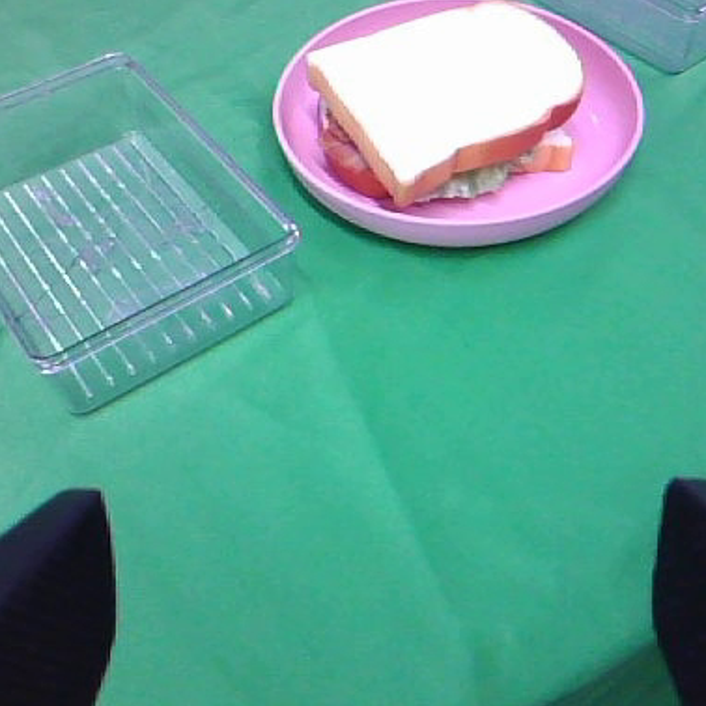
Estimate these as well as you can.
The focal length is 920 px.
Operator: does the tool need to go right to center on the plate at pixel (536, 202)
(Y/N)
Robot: Y.
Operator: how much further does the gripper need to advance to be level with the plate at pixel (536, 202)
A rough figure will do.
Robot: ~39cm.
